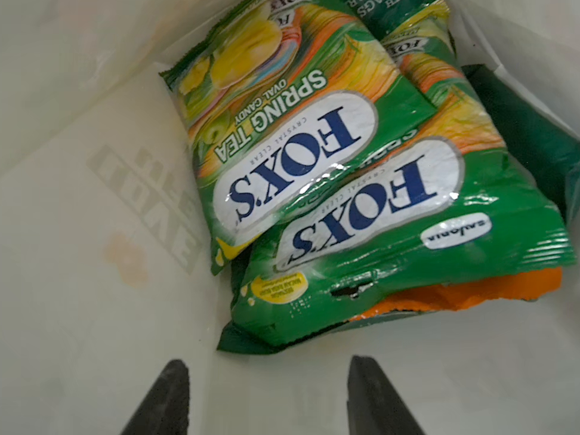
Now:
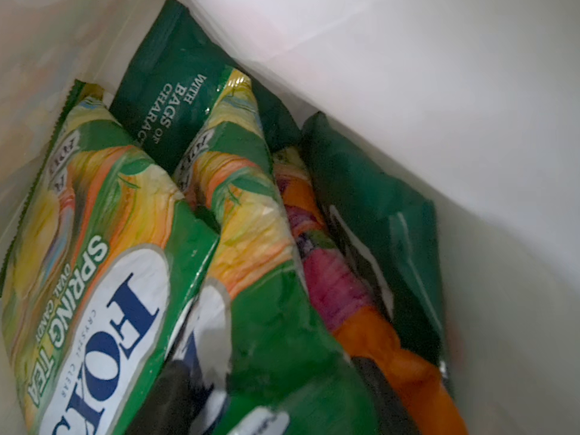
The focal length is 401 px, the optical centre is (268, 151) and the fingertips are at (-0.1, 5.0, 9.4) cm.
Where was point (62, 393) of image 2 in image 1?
[251, 161]
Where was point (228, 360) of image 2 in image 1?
[458, 184]
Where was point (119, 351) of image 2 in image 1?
[320, 151]
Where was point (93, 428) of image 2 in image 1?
[277, 190]
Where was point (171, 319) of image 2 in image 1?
[372, 147]
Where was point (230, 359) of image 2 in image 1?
[460, 184]
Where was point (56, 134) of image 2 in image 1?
out of view
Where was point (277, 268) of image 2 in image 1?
[498, 149]
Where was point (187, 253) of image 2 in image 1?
[403, 111]
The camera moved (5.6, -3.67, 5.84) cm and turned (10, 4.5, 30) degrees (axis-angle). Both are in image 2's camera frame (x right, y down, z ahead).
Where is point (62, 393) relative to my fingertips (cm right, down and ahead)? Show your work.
Same point in image 1: (251, 161)
Lens distortion: small
Corrected for the turn = (251, 161) rotated by (-10, -4.5, -30) degrees = (246, 245)
Parallax in x = 246 - 62 = 184 px
Pixels from centre = 246 - 268 = -22 px
Depth = (focal length * move right - pixels from centre * move ahead) / parallax = (401 * 5.6 - (-22) * 5.84) / 184 = (2245.6 - (-128.48)) / 184 = 2374.08 / 184 = 12.9 cm
Right of the camera: about -6.6 cm
Down from the camera: about 7.2 cm
From the fingertips = (right, down, depth) - fingertips = (-6.6, 7.2, 12.9) - (-0.1, 5.0, 9.4) = (-6.5, 2.2, 3.5) cm
Would closing now pinch that exact spot? no
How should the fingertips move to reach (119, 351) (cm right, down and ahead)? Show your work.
Same point in image 1: (320, 151)
Lens distortion: small
Corrected for the turn = (320, 151) rotated by (-10, -4.5, -30) degrees = (301, 200)
Parallax in x = 301 - 119 = 182 px
Pixels from centre = 301 - 268 = 33 px
Depth = (focal length * move right - pixels from centre * move ahead) / parallax = (401 * 5.6 - 33 * 5.84) / 182 = (2245.6 - 192.72) / 182 = 2052.88 / 182 = 11.3 cm
Right of the camera: about -4.2 cm
Down from the camera: about 5.2 cm
From the fingertips = (right, down, depth) - fingertips = (-4.2, 5.2, 11.3) - (-0.1, 5.0, 9.4) = (-4.1, 0.2, 1.9) cm
Would closing now pinch that exact spot? no
